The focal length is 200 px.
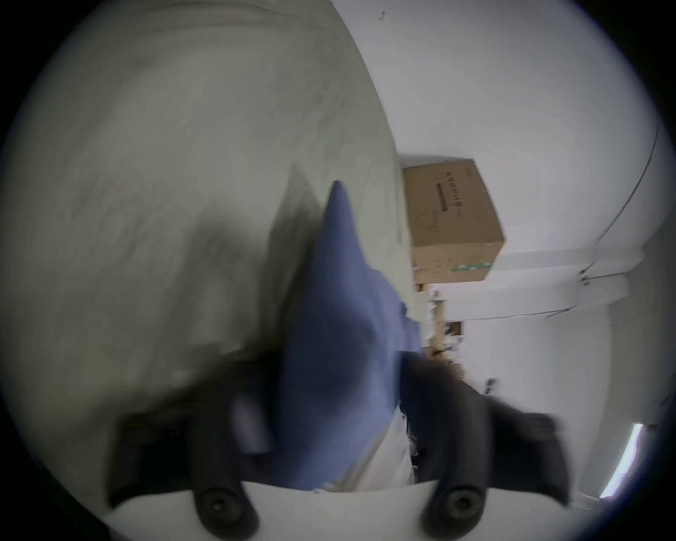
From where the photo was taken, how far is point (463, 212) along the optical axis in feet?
2.852

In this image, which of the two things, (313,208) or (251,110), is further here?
(313,208)

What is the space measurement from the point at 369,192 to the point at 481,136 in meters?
1.137

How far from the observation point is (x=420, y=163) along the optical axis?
1.091 metres

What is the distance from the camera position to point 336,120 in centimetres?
17.6

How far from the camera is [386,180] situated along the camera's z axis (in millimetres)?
417

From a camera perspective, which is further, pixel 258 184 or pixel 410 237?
pixel 410 237

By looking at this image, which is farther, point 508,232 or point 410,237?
point 508,232

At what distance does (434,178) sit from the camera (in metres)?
1.019

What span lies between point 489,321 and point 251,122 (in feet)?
11.411

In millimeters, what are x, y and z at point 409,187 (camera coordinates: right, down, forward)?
(418, -494, 1062)

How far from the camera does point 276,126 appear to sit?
0.095 metres

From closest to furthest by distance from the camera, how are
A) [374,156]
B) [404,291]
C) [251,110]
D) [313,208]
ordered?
[251,110], [313,208], [374,156], [404,291]

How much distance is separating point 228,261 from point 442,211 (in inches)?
42.33

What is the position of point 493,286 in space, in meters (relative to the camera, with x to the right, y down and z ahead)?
(2.476, 0.246, 2.577)

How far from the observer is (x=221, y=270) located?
0.069 metres

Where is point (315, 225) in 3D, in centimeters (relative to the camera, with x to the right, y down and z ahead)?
(-1.6, -3.2, 13.4)

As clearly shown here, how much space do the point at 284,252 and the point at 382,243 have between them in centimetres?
23.8

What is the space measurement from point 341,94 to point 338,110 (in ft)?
0.168

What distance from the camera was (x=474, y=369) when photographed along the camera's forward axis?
2.289m

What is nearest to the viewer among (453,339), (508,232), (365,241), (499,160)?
(365,241)

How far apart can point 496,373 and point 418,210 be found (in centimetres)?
291.1

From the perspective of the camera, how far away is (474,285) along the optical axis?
2.730 meters
